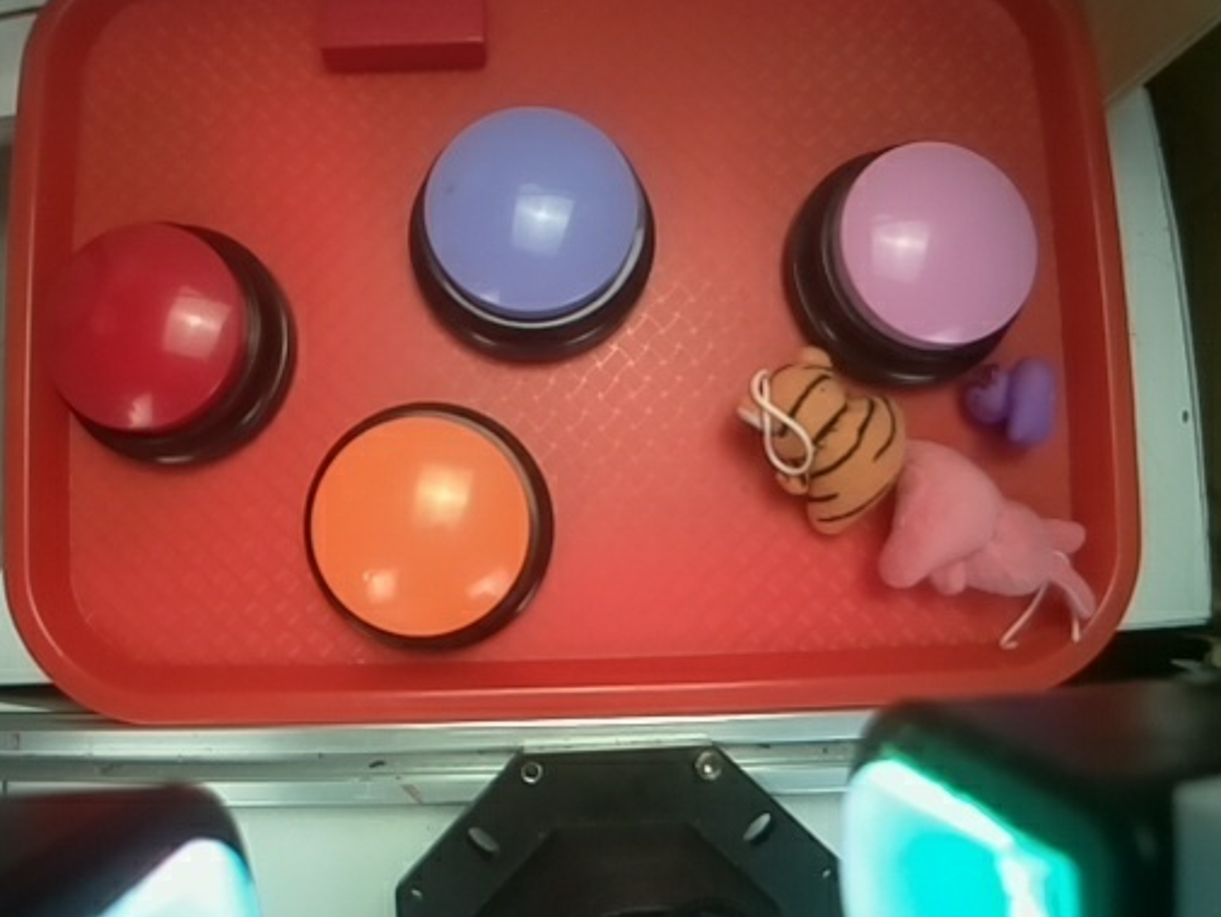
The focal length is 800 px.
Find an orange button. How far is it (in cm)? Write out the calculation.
Position in the image: (423, 527)
Opposite edges: (307, 526), (551, 526)
Apparent size = 551 − 307 = 244 px
Physical size ≈ 7.9 cm
Distance = focal length × physical size / apparent size = 800 × 7.9 / 244 = 25.9 cm
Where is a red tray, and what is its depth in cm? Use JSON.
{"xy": [92, 655], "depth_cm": 27.5}
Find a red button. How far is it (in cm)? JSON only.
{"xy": [165, 339], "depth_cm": 25.6}
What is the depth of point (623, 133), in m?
0.29
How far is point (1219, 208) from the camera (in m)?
0.30
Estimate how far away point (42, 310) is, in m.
0.28
